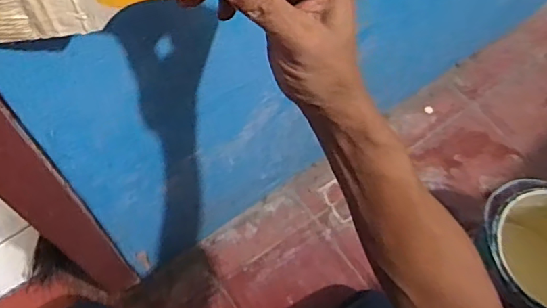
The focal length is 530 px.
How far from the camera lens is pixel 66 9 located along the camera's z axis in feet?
0.956

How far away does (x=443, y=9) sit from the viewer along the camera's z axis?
2.682 ft

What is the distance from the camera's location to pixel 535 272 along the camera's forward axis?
0.940 m

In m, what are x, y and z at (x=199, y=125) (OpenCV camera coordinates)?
(-0.086, -0.033, 0.600)

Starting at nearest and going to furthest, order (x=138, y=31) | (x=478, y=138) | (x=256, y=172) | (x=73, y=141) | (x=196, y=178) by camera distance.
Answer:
(x=138, y=31) → (x=73, y=141) → (x=196, y=178) → (x=256, y=172) → (x=478, y=138)

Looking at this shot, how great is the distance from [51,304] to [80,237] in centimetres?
33.1

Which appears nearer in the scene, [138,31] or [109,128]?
[138,31]

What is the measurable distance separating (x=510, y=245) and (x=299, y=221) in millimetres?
359

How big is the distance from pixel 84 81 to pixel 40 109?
0.041 metres

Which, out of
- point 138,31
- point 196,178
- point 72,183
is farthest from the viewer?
point 196,178

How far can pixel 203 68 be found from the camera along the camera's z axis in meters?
0.514

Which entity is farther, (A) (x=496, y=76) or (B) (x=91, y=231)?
(A) (x=496, y=76)

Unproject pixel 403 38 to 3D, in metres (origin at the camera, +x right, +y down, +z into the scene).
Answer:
(0.202, -0.183, 0.843)

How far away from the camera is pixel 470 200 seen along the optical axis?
1018 millimetres

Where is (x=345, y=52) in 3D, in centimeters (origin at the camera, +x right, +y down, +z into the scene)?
(4.3, -6.3, 32.8)

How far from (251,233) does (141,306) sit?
22.5 centimetres

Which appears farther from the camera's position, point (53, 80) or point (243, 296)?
point (243, 296)

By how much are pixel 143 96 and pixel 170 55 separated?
0.050m

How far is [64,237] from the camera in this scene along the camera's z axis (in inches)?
24.22

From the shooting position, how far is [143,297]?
0.912 m

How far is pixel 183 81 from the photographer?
1.680ft

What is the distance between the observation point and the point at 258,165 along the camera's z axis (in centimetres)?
83.7

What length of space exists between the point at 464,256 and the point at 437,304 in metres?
0.044
